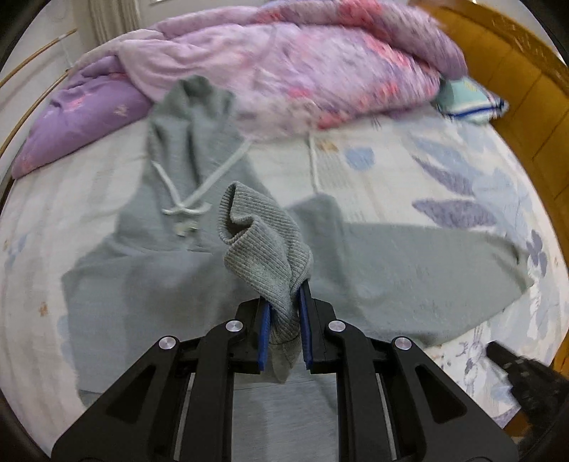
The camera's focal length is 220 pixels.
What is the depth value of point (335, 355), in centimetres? Approx. 6.3 centimetres.
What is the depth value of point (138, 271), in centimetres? Approx. 20.8 centimetres.
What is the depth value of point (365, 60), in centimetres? Approx. 29.4 centimetres.
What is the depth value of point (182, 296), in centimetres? Approx. 20.2 centimetres.
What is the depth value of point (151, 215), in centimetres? Approx. 25.2 centimetres.
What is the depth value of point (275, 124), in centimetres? Approx. 32.3 centimetres.
